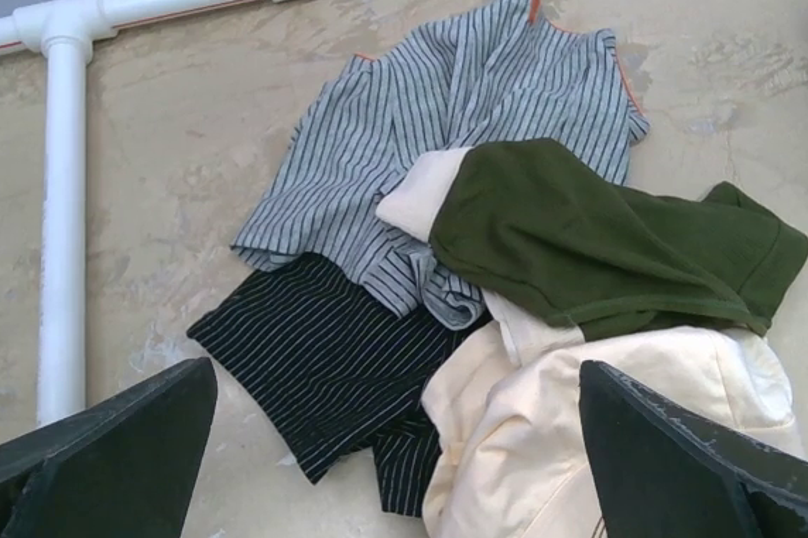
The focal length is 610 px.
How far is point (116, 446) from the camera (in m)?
0.100
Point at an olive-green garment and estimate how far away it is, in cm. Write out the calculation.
Position in the image: (618, 260)
Edge pixels: (441, 208), (784, 292)
Apparent span = √((784 − 441)² + (292 − 208)²) = 353 px
True span ≈ 20.2 cm
Distance from the camera = focal length × true span / apparent span = 610 × 20.2 / 353 = 34.9 cm
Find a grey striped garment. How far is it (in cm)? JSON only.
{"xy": [489, 76], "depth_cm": 42.3}
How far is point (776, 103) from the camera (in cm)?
43.6
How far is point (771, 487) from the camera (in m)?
0.073
